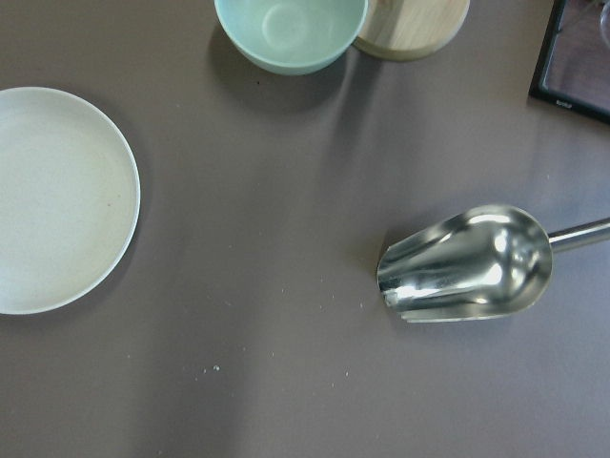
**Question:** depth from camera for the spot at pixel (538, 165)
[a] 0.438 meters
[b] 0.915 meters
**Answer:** a

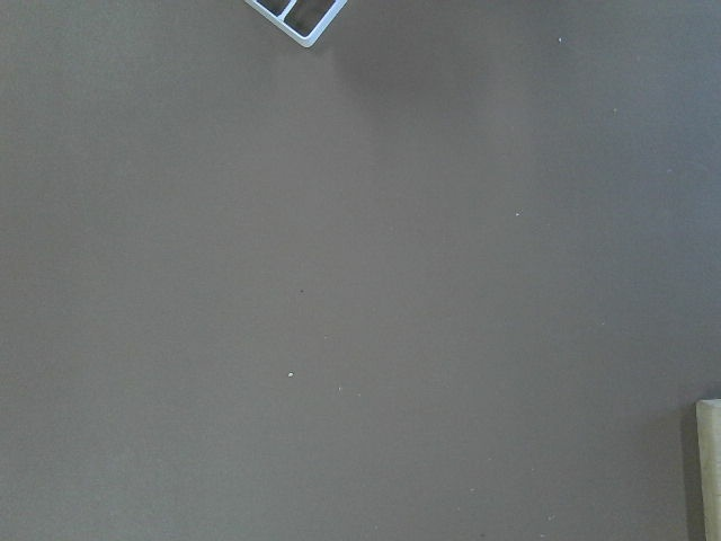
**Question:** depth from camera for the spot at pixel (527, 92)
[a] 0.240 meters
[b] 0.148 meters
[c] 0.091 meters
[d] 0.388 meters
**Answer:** d

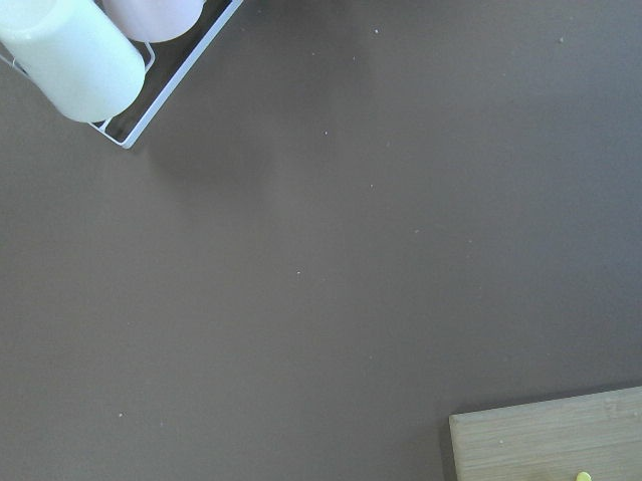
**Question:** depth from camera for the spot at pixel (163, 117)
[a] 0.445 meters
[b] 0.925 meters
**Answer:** a

